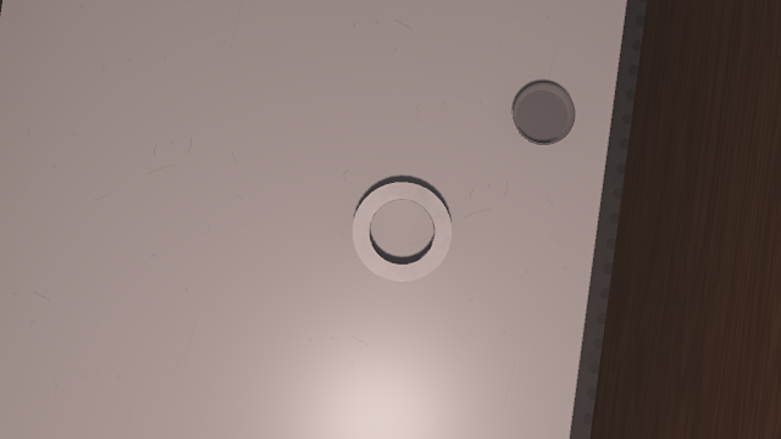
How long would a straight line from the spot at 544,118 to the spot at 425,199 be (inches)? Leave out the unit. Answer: 6.8
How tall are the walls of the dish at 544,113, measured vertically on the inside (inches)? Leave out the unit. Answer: 0.5
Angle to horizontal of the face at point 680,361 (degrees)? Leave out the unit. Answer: 90
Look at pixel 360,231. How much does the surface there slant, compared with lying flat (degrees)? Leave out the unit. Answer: 0
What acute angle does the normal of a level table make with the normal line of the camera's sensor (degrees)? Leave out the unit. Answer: 1
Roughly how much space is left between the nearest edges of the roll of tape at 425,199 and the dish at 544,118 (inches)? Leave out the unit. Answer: 4.8
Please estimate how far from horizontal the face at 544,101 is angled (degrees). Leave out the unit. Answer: 0
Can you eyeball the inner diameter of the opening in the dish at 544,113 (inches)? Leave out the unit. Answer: 2.7
